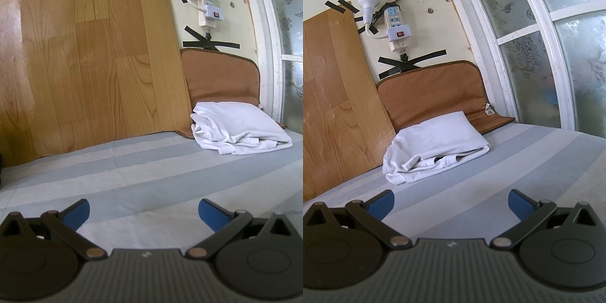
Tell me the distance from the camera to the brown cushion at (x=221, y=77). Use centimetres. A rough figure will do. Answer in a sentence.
That's 47 cm.
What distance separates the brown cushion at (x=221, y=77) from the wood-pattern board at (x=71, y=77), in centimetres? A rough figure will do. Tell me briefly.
Close to 42 cm.
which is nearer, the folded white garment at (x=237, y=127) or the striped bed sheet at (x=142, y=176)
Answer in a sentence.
The striped bed sheet is closer.
